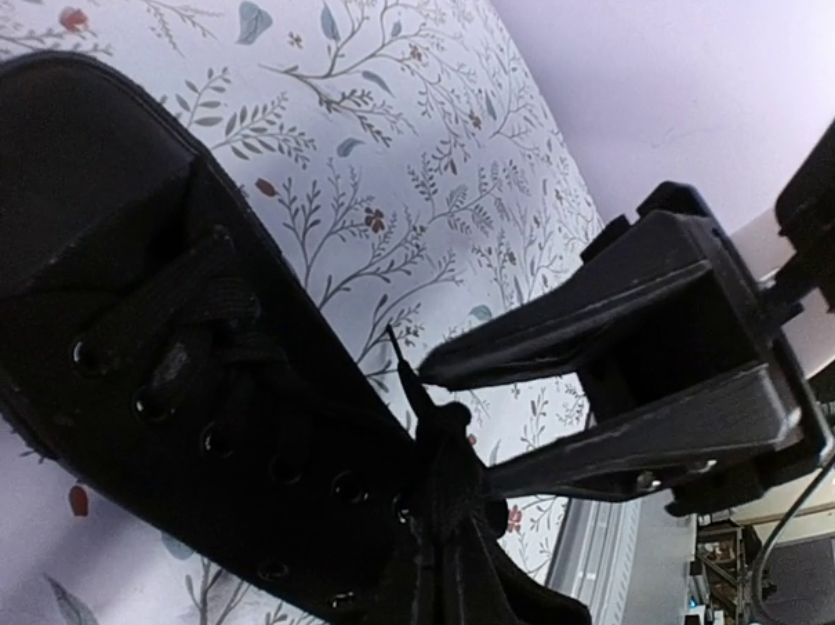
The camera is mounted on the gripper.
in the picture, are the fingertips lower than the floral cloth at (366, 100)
yes
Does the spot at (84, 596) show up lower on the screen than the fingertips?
yes
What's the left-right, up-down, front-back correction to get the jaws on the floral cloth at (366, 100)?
left: 4.0 centimeters; up: 8.0 centimeters; forward: 20.3 centimeters
